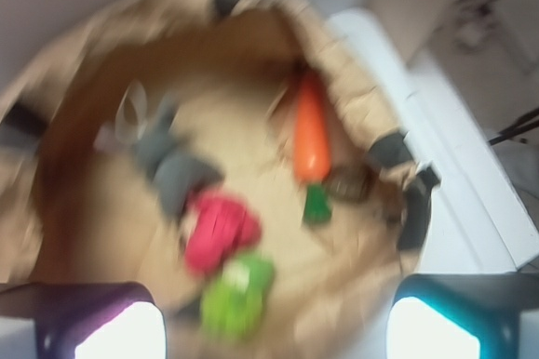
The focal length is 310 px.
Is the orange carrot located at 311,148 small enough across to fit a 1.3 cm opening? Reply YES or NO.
NO

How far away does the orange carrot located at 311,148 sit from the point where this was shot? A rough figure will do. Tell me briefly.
Maybe 25 cm.

